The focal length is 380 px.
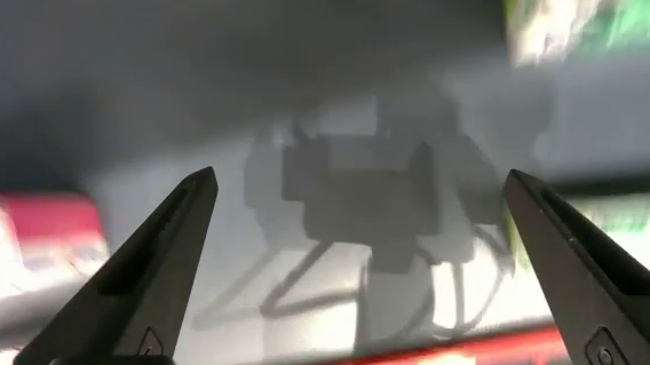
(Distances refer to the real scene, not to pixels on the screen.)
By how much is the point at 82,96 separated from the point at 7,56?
0.07 meters

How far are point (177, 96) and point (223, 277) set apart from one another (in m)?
0.12

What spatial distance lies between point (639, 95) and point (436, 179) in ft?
0.35

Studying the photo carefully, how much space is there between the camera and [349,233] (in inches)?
8.25

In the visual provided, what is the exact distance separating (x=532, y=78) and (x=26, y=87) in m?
0.32

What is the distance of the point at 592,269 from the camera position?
0.08 metres

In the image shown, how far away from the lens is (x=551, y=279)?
99 mm

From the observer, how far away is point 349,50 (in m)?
0.22

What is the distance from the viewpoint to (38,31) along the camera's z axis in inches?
10.19

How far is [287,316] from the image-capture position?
0.693 feet

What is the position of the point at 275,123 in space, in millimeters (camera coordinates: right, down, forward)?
(-29, -35, 223)

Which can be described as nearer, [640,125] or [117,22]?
[640,125]

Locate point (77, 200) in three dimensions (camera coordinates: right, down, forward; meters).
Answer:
(-0.151, 0.011, 0.232)

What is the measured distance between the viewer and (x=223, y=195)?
8.90 inches

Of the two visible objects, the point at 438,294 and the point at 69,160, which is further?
the point at 69,160

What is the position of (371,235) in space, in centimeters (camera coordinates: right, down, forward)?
(2.6, 3.0, 20.7)

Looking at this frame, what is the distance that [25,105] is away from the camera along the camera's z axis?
0.845 ft

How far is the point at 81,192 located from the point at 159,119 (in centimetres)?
7.1

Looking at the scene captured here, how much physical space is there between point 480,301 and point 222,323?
0.15 meters

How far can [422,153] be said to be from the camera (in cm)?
20.5

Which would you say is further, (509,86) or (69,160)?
(69,160)
